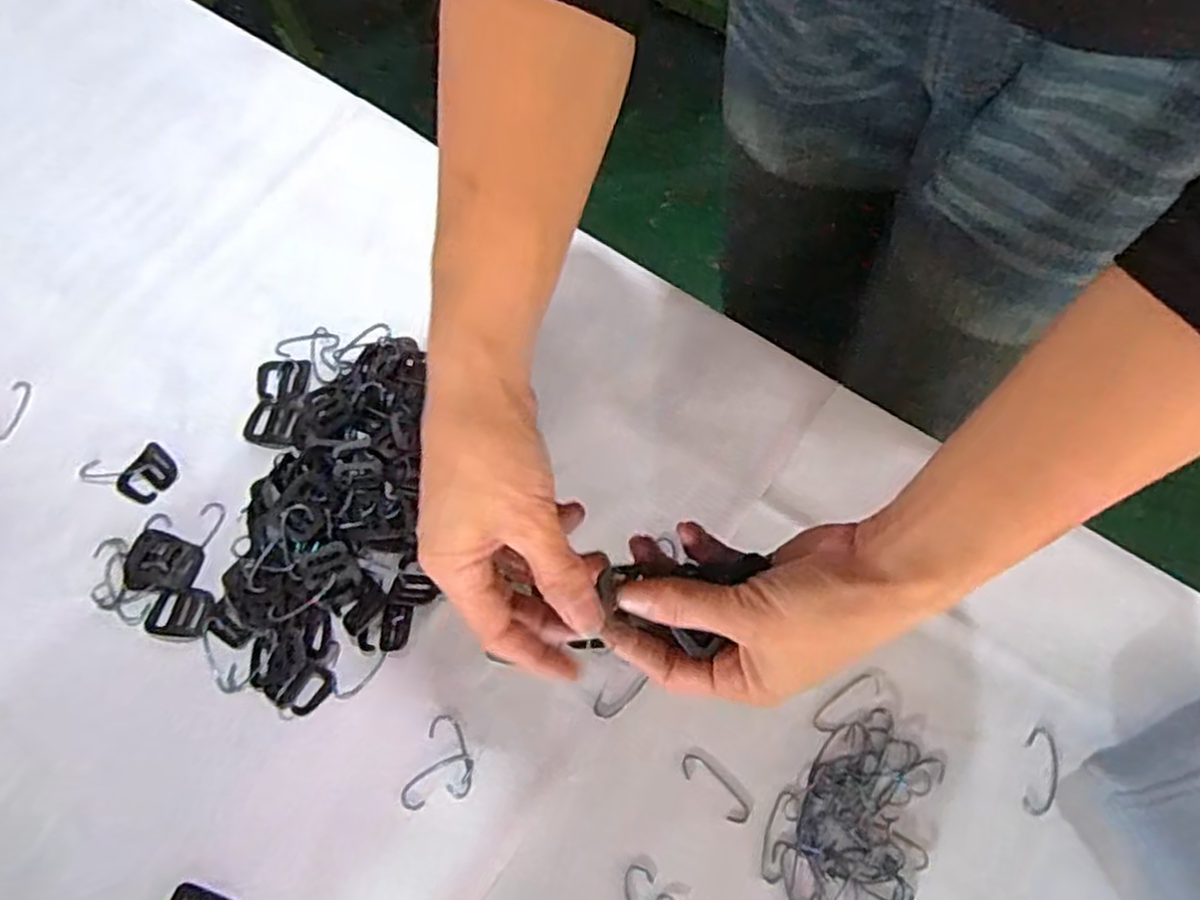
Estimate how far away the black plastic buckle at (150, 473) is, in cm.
42.1
